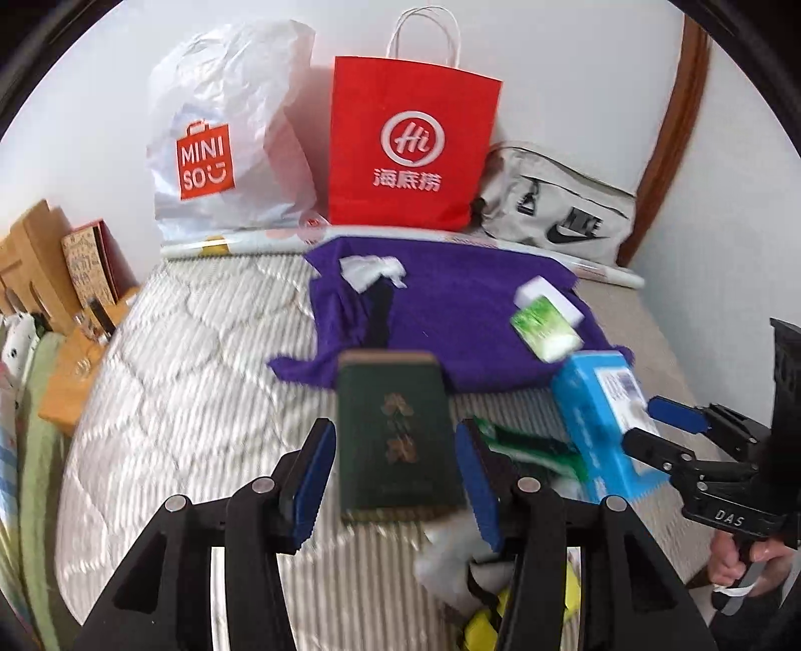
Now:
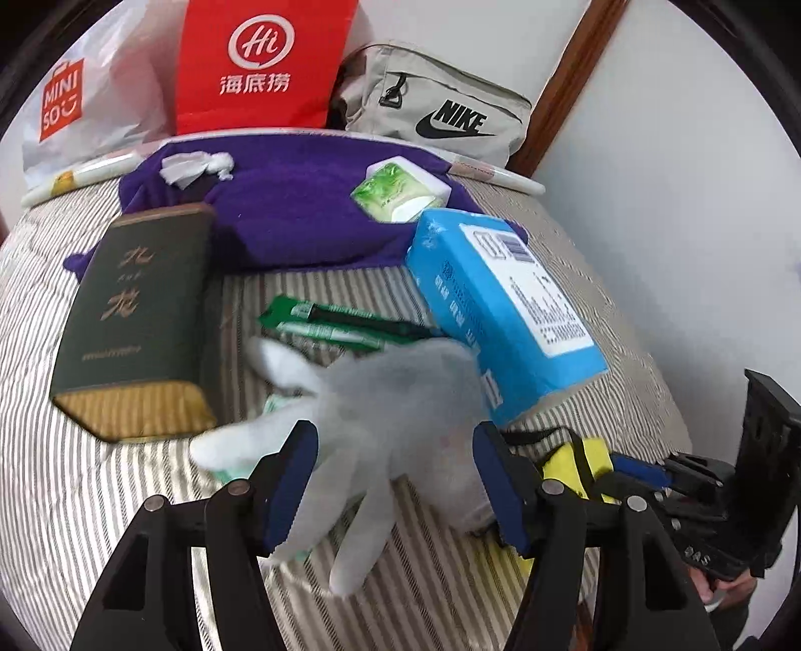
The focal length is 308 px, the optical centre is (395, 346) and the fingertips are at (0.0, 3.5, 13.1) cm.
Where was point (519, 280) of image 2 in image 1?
[628, 415]
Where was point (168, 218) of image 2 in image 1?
[407, 365]
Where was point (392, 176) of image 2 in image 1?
[544, 309]
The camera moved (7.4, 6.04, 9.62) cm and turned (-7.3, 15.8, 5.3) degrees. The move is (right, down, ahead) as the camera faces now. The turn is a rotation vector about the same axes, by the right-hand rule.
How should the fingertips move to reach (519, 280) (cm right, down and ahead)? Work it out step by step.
Same point in image 1: (628, 415)
Lens distortion: too large to triangulate
Depth by eye ≈ 18.9 cm
Right of the camera ≈ 8.2 cm
Down from the camera ≈ -4.4 cm
Offset = (right, down, depth) - fingertips = (8.2, -4.4, 18.9) - (0.0, 3.5, 13.1) = (8.2, -7.9, 5.8) cm
Between the fingers? no
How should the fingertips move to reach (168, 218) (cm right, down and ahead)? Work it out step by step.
Same point in image 1: (407, 365)
Lens distortion: too large to triangulate
Depth by eye ≈ 12.7 cm
Right of the camera ≈ -12.8 cm
Down from the camera ≈ -7.2 cm
Offset = (right, down, depth) - fingertips = (-12.8, -7.2, 12.7) - (0.0, 3.5, 13.1) = (-12.8, -10.7, -0.4) cm
Between the fingers? no
